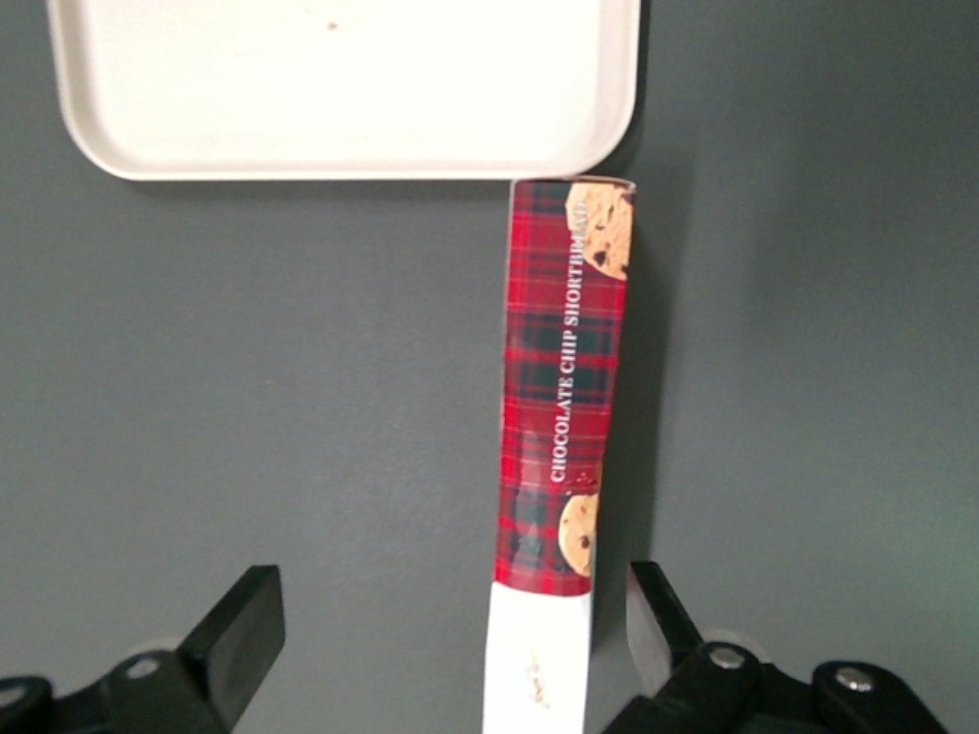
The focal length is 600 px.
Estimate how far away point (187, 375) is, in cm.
31.0
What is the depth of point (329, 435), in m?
0.305
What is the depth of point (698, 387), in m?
0.276
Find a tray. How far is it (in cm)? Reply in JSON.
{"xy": [178, 87], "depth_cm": 28.2}
